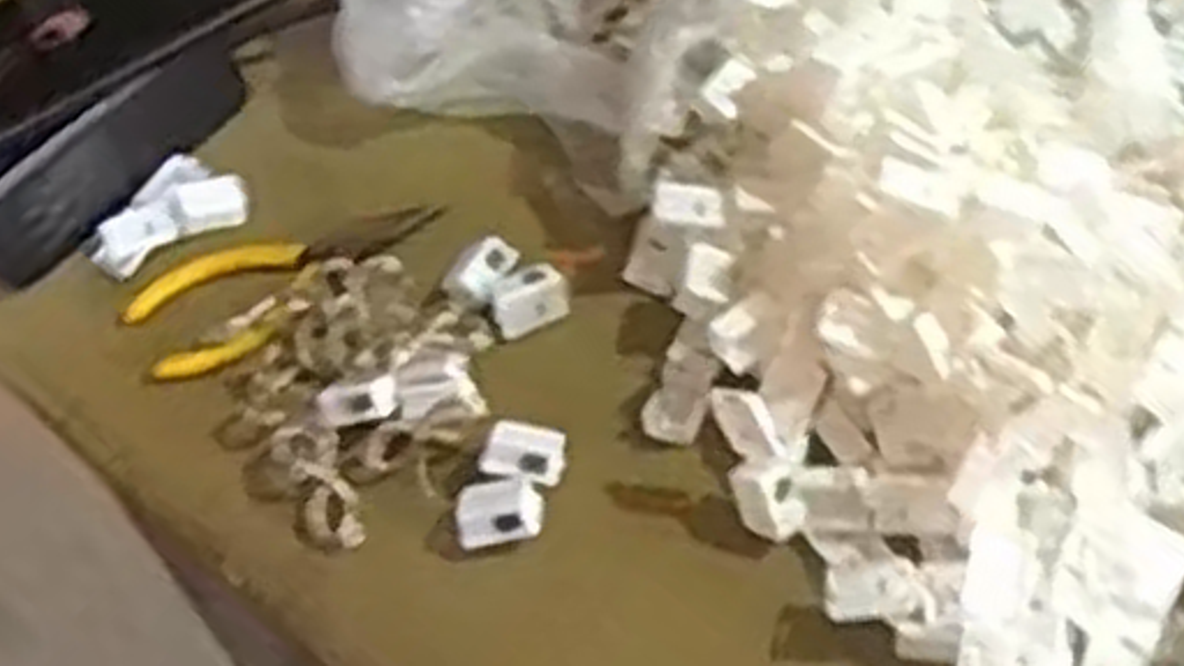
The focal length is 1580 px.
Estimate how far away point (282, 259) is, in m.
0.613
